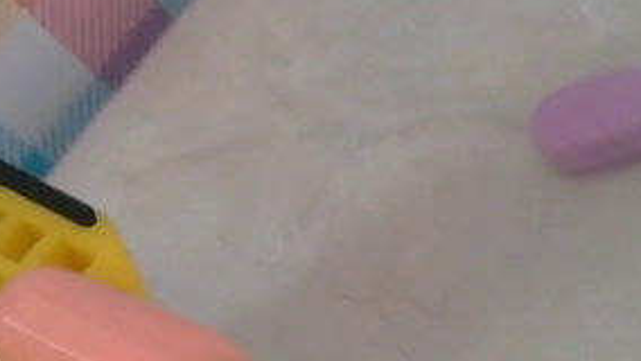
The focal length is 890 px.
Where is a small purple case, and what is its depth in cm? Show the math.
Pixel: (610, 118)
Opposite edges: (588, 78), (617, 166)
Size in pixels = sqrt((617 - 588)**2 + (166 - 78)**2) = 93 px
Real size ~ 4.4 cm
Depth = focal length * real size / size in pixels = 890 * 4.4 / 93 = 42.1 cm
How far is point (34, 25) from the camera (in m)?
0.751
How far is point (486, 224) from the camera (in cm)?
43.6
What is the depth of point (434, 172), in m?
0.474
